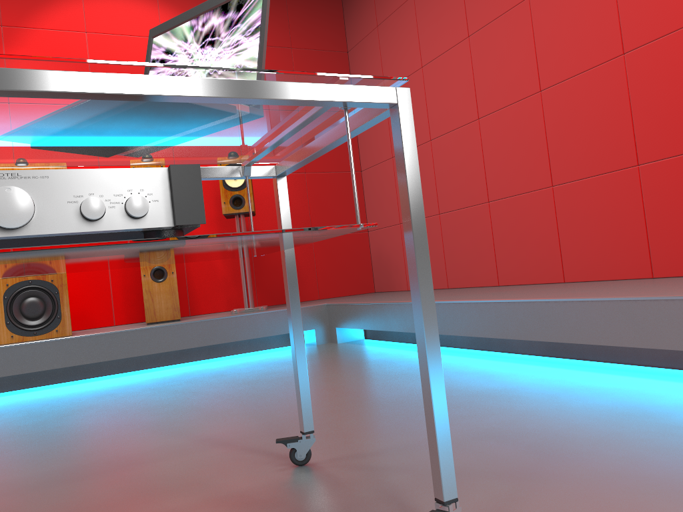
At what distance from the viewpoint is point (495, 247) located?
3.48m

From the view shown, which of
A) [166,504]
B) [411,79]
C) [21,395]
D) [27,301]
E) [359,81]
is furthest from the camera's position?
[411,79]

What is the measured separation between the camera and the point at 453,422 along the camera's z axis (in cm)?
154

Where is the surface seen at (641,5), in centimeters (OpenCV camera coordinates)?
(128, -107, 253)

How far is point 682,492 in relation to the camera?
0.96m

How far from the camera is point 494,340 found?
2651mm

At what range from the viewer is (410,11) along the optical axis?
159 inches

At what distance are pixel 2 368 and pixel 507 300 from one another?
8.10 feet

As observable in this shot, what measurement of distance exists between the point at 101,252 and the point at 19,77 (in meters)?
0.23

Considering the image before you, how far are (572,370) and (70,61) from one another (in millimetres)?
1866

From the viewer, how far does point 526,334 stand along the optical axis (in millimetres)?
2184

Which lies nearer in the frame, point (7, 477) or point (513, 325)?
point (7, 477)

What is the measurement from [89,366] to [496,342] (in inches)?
87.6

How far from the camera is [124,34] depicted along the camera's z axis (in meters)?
4.12

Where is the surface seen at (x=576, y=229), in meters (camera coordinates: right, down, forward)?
(1.17, -0.13, 2.94)

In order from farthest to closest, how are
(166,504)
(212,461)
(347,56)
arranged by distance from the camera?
(347,56)
(212,461)
(166,504)

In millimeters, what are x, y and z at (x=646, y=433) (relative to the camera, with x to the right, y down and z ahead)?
(658, 383, 1276)

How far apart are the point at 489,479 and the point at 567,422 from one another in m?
0.41

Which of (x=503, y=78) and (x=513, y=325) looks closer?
(x=513, y=325)

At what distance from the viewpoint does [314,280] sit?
4600 mm

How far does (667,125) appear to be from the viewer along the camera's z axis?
247 cm

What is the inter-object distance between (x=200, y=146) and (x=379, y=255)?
3646 millimetres
